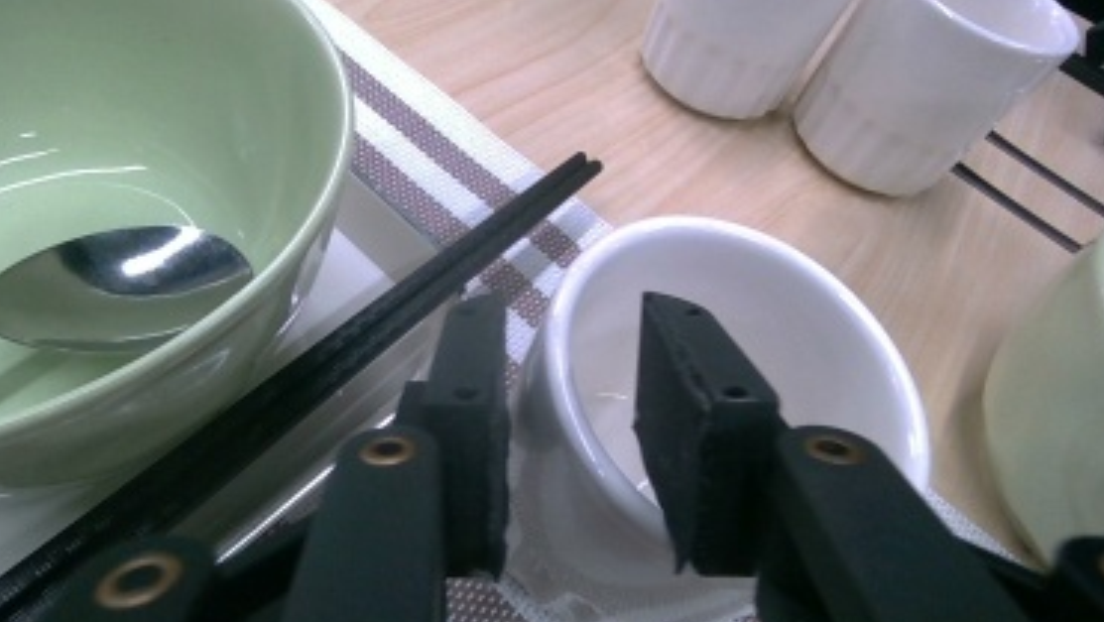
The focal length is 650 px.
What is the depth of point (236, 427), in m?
0.123
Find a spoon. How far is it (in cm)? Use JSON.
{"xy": [102, 296], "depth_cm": 12.9}
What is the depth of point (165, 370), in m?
0.084
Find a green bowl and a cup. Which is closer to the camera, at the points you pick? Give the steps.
Green bowl: at (114, 87), depth ≈ 15.2 cm
Cup: at (956, 34), depth ≈ 19.3 cm
Depths: 15.2 < 19.3
Closer: green bowl
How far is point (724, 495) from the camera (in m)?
0.074
